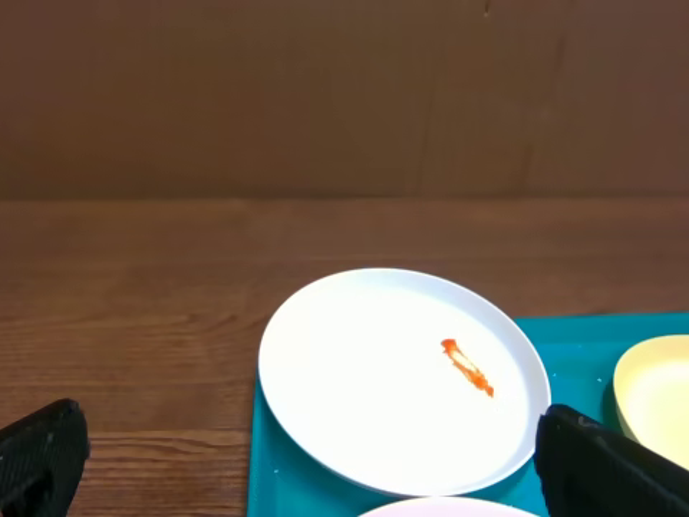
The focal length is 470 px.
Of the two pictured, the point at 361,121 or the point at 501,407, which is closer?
the point at 501,407

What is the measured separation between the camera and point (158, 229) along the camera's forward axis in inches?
20.30

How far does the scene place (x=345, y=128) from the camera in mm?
570

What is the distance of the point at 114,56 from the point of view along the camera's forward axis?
50.5cm

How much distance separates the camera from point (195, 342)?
0.358 metres

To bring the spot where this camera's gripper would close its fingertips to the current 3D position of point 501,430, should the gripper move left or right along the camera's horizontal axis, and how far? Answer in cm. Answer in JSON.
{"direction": "right", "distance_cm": 10.4}

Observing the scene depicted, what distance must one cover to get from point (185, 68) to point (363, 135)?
222 mm

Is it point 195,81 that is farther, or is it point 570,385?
point 195,81

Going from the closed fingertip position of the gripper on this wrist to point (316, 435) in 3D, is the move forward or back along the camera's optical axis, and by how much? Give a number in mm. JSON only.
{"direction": "forward", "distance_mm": 181}

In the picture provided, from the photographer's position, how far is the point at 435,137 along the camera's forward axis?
0.587 metres

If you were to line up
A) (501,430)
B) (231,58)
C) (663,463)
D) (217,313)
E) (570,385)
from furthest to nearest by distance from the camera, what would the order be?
(231,58), (217,313), (570,385), (501,430), (663,463)

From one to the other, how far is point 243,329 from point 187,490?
142mm

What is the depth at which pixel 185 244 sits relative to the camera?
1.596 ft

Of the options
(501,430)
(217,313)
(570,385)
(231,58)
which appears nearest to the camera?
(501,430)

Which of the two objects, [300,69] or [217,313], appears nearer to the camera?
[217,313]

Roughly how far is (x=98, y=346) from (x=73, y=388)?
0.043m

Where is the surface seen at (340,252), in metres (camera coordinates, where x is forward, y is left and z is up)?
(0.489, 0.005, 0.007)

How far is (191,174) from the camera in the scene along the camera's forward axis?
0.584 meters

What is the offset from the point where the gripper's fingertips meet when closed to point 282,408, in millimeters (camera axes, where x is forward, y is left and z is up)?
(183, 30, -56)

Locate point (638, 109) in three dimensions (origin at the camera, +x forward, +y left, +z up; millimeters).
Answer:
(593, -359, 182)

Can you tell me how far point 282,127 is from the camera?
0.562 m

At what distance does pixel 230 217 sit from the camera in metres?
0.549

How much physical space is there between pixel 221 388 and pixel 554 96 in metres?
0.509

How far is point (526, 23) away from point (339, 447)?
491mm

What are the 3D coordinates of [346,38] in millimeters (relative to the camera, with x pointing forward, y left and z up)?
(515, -2, 244)

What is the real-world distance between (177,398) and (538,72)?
52.3 centimetres

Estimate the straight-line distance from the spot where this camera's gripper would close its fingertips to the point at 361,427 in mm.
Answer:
210
